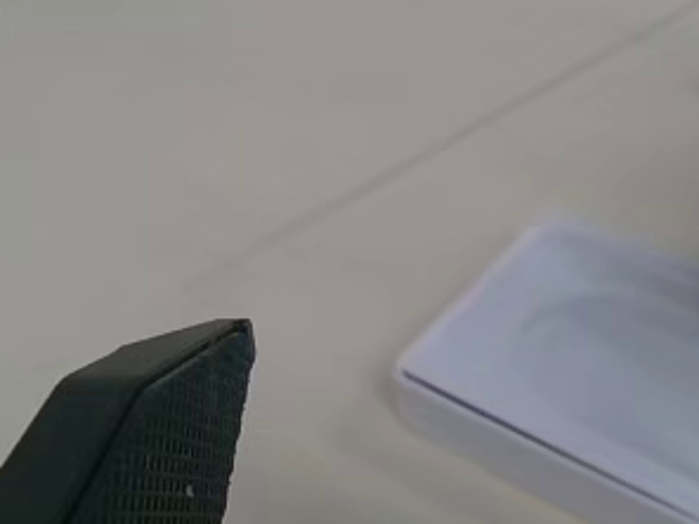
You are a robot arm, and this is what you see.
quick check: pixel <657, 10> or pixel <690, 343> closer to cam?
a: pixel <690, 343> b: pixel <657, 10>
Answer:
a
Let me check the distance from pixel <579, 239> to pixel <570, 138>.
a: 0.8 centimetres b: 3.4 centimetres c: 1.7 centimetres d: 6.8 centimetres
Answer:
d
dist pixel <657, 10> to pixel <690, 343>?
a: 12.3 centimetres b: 45.9 centimetres c: 23.8 centimetres
Answer:
c
Identify whichever of pixel <570, 138> and pixel <523, 296> lies farther from the camera.
a: pixel <570, 138> b: pixel <523, 296>
Answer:
a
